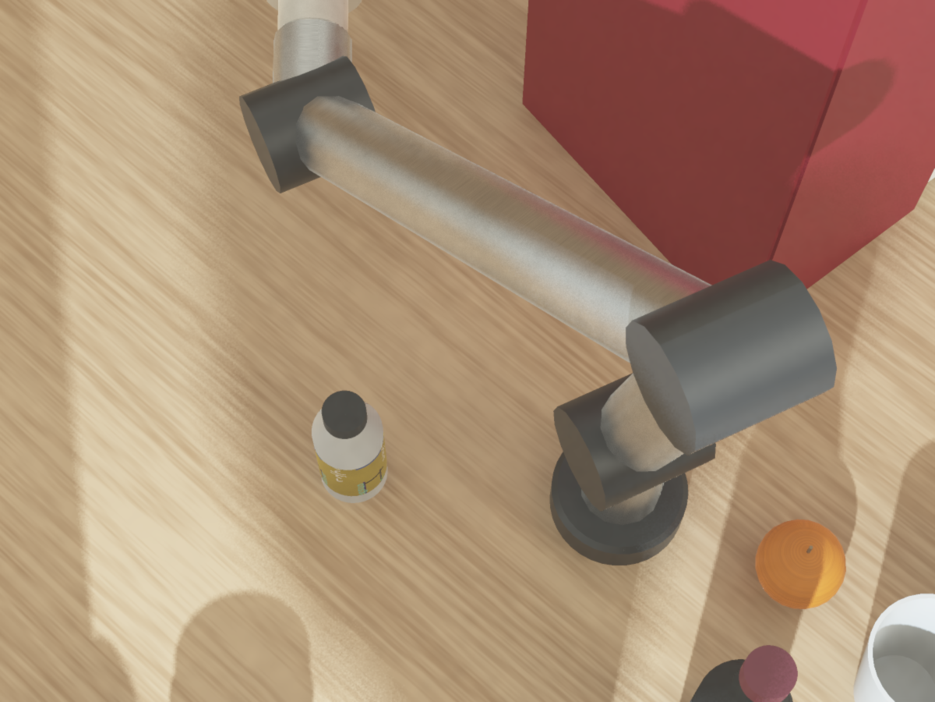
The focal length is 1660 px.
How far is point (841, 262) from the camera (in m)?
1.281
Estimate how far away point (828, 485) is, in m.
1.209
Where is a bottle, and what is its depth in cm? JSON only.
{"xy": [350, 448], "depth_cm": 112.0}
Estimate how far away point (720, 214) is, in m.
1.162
